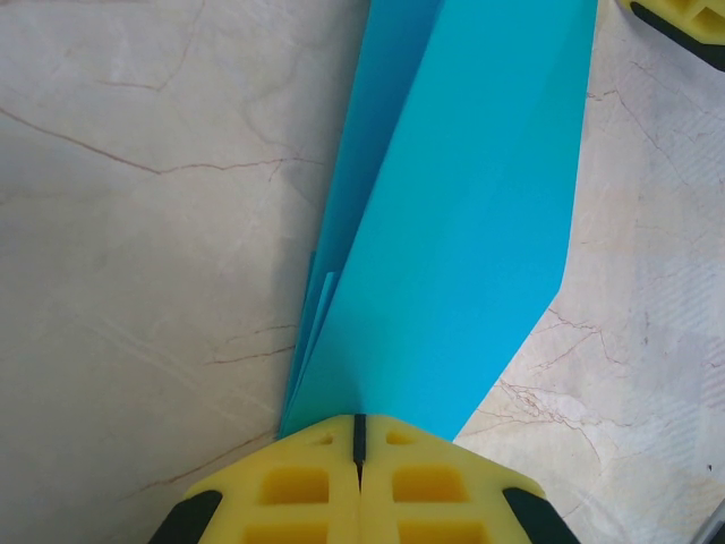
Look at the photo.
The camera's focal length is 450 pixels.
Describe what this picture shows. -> Yellow and black gripper fingers are at a folded bright blue paper object on a pale, marble-patterned surface with reddish veins.
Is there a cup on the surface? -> No, there isn't.
Which one is closer to the lens, the layered paper plane at [453, 226] or point [253, 387], in this image? -> point [253, 387]
Please report the distance between the lens and point [591, 217]. [cm] Spell it out. -> fifteen centimetres
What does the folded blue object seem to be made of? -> Paper
i need the depth for point [593, 275]
[cm] Spell it out. -> sixteen centimetres
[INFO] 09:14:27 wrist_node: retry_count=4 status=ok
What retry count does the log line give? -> 4
